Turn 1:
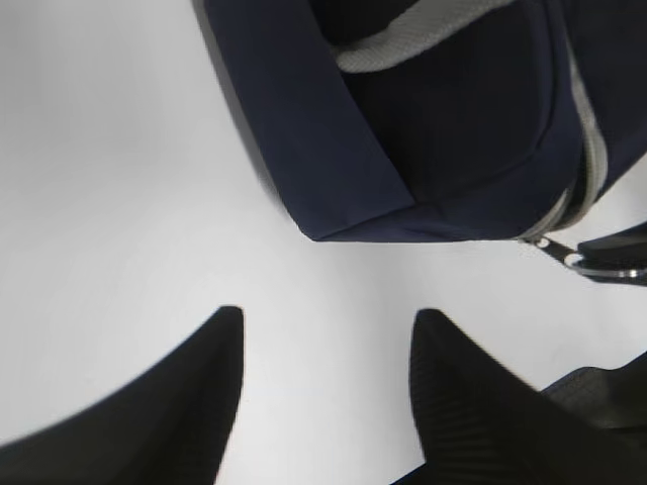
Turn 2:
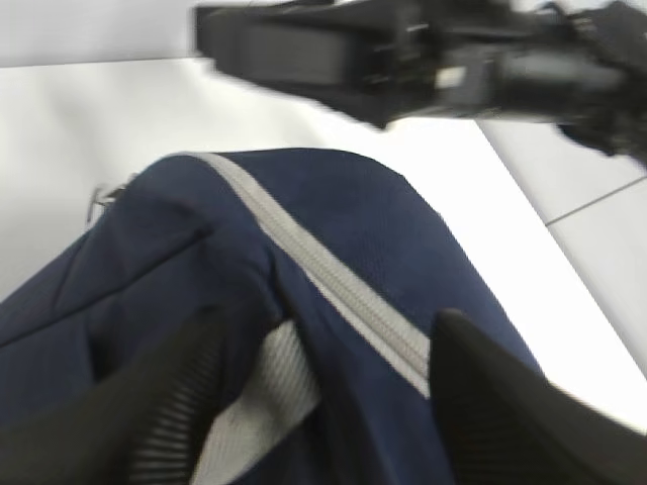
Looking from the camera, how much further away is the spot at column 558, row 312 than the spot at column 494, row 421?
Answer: 21.8 inches
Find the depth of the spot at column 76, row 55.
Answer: 15.7 inches
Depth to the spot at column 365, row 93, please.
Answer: 6.7 inches
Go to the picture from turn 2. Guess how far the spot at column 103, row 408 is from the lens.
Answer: 2.8 inches
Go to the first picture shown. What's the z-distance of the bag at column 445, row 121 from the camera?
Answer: 7.5 inches
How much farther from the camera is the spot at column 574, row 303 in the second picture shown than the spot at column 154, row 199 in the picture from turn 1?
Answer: 13.6 inches
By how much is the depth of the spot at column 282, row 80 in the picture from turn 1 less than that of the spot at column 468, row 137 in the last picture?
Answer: 18.9 inches
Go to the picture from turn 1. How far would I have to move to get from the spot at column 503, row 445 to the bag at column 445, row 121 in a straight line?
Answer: 5.6 inches
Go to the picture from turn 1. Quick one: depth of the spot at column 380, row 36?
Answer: 7.9 inches
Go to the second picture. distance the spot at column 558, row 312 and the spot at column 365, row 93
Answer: 22.4 inches
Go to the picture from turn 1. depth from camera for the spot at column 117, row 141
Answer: 12.6 inches
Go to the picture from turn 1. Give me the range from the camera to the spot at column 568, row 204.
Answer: 8.5 inches
